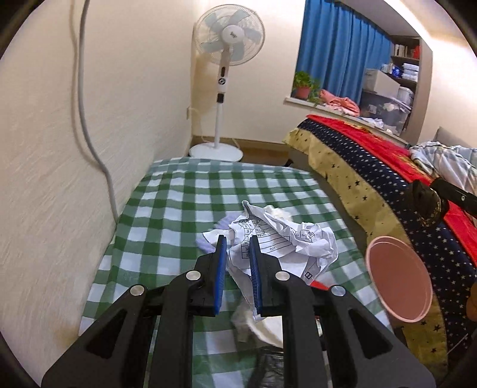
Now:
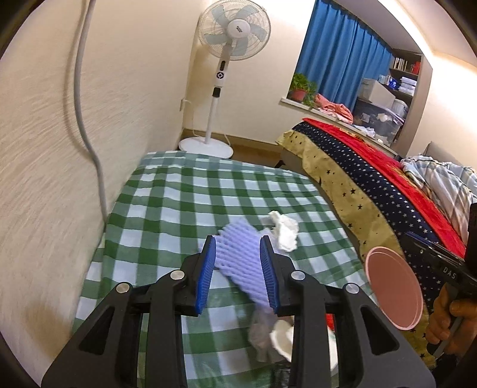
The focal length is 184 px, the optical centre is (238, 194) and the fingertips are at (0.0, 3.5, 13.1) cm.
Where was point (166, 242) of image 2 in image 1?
[168, 237]
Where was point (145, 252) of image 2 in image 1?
[149, 246]
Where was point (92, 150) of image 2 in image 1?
[100, 162]
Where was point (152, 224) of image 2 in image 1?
[156, 222]
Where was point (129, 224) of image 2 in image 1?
[136, 223]
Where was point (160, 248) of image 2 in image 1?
[162, 242]
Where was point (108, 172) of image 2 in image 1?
[117, 180]
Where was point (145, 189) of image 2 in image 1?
[151, 193]
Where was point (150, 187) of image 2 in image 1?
[156, 191]
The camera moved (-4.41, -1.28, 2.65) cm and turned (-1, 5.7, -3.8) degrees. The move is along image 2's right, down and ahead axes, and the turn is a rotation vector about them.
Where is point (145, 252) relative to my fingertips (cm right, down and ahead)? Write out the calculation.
In image 1: (149, 246)
Lens distortion: large, but it has little effect on this depth
Corrected for the turn = (149, 246) rotated by (1, -5.7, 3.8) degrees = (122, 238)
Shift in x = 122 - 145 = -23 px
Pixels from centre = 122 - 238 = -116 px
Depth = (focal length · move right - pixels from centre · move ahead) / shift = (184 · (-4.41) - (-116) · 2.65) / (-23) = (-811.44 - (-307.4)) / (-23) = -504.04 / (-23) = 21.9 cm
Right of the camera ≈ -12.7 cm
Down from the camera ≈ 7.9 cm
Offset = (right, down, depth) - fingertips = (-12.7, 7.9, 21.9) - (0.0, 3.5, 13.1) = (-12.7, 4.4, 8.8) cm
Between the fingers? no
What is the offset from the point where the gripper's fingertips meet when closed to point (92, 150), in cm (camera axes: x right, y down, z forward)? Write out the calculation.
In image 1: (100, 162)
Lens distortion: large, but it has little effect on this depth
Corrected for the turn = (100, 162) rotated by (1, -5.7, 3.8) degrees = (71, 145)
Shift in x = 71 - 92 = -21 px
Pixels from centre = 71 - 238 = -167 px
Depth = (focal length · move right - pixels from centre · move ahead) / shift = (184 · (-4.41) - (-167) · 2.65) / (-21) = (-811.44 - (-442.55)) / (-21) = -368.89 / (-21) = 17.6 cm
Right of the camera ≈ -18.9 cm
Down from the camera ≈ -5.6 cm
Offset = (right, down, depth) - fingertips = (-18.9, -5.6, 17.6) - (0.0, 3.5, 13.1) = (-18.9, -9.1, 4.5) cm
Between the fingers? no
